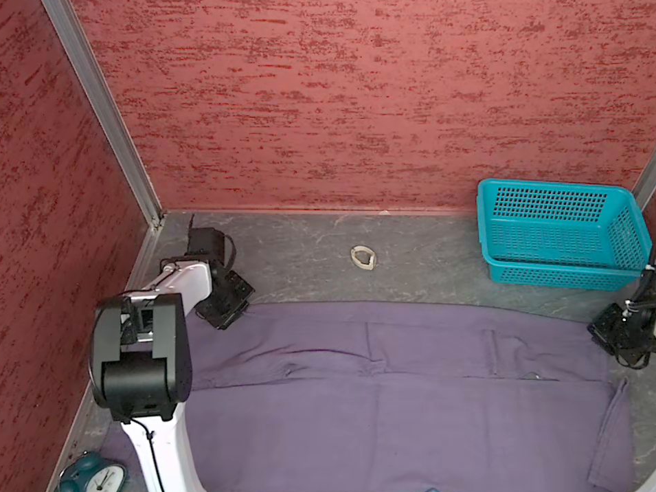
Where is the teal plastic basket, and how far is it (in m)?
(534, 233), 1.205 m
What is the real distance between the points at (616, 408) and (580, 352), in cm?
12.5
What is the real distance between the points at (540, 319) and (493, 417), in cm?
25.0
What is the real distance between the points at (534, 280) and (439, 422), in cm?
45.2
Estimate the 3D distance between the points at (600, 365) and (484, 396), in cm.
24.5
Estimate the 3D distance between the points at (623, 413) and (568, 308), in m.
0.245
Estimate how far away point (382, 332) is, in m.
1.023
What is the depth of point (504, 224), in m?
1.223
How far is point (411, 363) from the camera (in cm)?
96.9
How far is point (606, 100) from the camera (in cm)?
103.1
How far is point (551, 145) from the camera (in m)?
1.112
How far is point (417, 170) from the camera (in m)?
1.164
